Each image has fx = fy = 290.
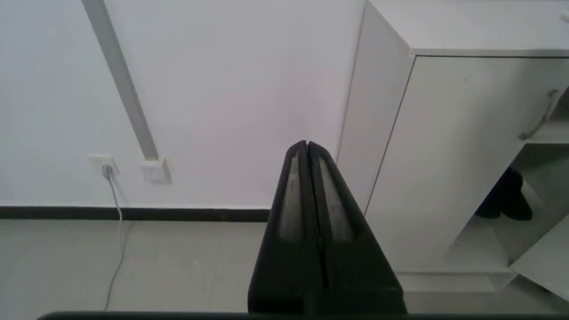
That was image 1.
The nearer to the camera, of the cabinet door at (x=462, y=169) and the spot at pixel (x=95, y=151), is the cabinet door at (x=462, y=169).
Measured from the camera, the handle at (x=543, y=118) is 49.1 cm away.
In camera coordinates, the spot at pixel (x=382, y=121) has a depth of 54.7 cm.
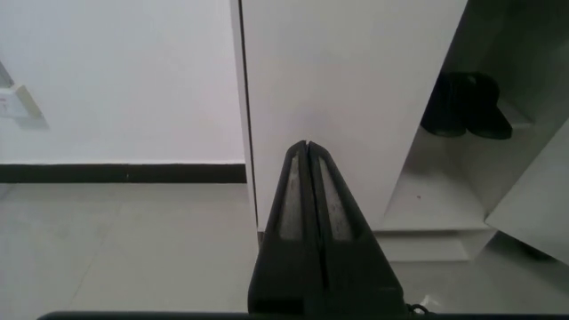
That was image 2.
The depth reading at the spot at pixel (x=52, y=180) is 88.6 cm.
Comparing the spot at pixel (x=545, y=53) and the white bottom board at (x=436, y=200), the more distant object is the white bottom board at (x=436, y=200).
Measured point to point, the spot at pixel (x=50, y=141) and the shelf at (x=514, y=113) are 112.1 cm apart.
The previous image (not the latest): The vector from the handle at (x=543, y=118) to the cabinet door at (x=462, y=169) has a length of 14.9 cm.
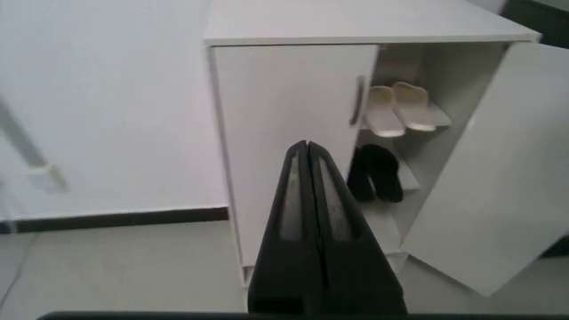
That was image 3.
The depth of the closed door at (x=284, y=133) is 54.2 cm.
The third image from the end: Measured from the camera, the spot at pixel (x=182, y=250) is 106.8 cm away.
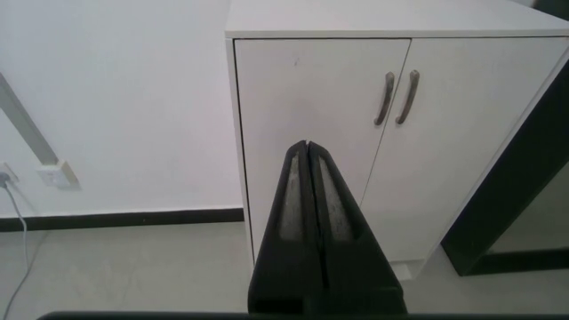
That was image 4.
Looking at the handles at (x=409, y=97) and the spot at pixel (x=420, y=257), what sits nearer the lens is the handles at (x=409, y=97).
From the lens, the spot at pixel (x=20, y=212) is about 102.8 cm away.
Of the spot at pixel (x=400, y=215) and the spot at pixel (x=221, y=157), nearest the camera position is the spot at pixel (x=400, y=215).
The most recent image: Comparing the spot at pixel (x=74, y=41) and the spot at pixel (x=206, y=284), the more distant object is the spot at pixel (x=206, y=284).
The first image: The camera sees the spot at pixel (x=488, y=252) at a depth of 92.9 cm.
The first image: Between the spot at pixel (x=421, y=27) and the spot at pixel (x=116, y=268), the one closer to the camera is the spot at pixel (x=421, y=27).
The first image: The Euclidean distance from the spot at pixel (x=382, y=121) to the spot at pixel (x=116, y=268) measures 101.1 cm.
